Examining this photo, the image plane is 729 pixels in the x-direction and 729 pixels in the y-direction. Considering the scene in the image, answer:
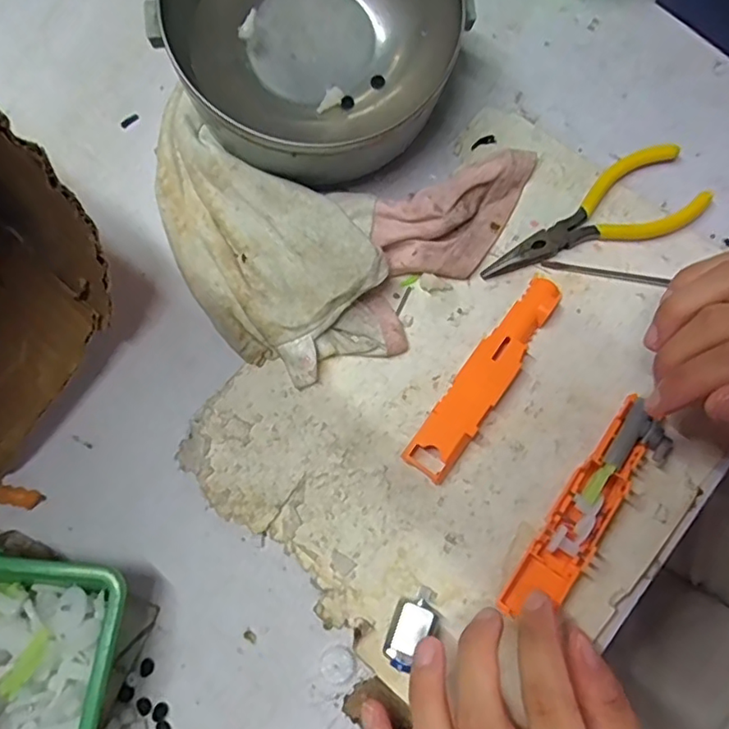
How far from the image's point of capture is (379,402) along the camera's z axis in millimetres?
295

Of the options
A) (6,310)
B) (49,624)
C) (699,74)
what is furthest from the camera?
(699,74)

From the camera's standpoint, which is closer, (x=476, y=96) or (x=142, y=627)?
(x=142, y=627)

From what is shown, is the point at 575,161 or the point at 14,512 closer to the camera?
the point at 14,512

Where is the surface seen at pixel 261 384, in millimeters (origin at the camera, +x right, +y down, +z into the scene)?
(-53, 10, 301)

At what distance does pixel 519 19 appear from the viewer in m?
0.350

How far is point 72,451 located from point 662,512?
0.954 feet

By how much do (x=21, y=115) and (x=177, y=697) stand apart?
1.096ft

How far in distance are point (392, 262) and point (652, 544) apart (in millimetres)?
186

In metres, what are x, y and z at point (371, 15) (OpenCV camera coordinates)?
(0.004, -0.185, 0.307)

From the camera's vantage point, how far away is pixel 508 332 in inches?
11.50

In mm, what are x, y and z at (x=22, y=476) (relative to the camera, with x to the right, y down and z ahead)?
(-172, 56, 292)

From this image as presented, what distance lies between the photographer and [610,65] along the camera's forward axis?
0.341 meters

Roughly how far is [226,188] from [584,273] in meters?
0.194

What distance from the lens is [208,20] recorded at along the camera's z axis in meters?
0.293

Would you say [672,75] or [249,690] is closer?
[249,690]

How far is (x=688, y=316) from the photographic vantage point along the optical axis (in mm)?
244

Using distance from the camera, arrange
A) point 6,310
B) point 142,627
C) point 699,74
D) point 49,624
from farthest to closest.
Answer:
point 699,74 → point 6,310 → point 142,627 → point 49,624

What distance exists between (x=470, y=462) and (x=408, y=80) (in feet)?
0.637

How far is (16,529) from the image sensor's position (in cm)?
28.5

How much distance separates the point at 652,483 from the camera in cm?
27.8

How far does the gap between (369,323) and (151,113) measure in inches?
7.31

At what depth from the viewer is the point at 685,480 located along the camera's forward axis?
0.278 meters
